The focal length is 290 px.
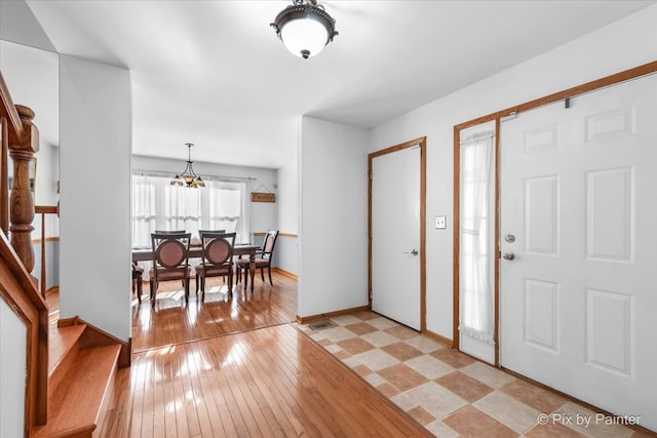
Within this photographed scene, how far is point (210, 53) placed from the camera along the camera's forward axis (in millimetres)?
2264

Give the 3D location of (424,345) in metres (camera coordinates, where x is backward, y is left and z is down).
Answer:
(-2.88, -0.96, 1.27)

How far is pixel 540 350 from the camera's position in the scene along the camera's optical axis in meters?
2.17

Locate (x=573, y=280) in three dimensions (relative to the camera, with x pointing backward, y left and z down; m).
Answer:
(-2.02, -1.72, 0.43)

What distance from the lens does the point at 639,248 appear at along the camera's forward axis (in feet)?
5.72

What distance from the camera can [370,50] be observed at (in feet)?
7.27

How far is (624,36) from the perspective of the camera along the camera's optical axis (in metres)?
1.82

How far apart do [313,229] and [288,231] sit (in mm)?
3211

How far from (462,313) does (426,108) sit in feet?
7.16

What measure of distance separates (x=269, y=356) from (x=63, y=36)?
294 cm

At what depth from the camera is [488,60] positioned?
2.32 metres

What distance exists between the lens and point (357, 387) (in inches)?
84.6

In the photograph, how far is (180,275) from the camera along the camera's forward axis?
4.18 metres

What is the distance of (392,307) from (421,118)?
2280mm

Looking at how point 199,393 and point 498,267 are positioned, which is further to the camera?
point 498,267

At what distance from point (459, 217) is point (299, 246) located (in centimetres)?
183

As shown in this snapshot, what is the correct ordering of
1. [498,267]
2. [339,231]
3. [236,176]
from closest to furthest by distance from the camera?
[498,267], [339,231], [236,176]

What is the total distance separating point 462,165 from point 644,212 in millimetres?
1287

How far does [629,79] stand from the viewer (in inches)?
69.9

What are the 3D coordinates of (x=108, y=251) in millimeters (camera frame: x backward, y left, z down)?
(-2373, 1819, 271)

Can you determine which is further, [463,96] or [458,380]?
[463,96]

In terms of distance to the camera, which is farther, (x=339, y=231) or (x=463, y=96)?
(x=339, y=231)

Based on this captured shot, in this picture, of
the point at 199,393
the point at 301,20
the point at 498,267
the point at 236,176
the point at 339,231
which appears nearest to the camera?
the point at 301,20
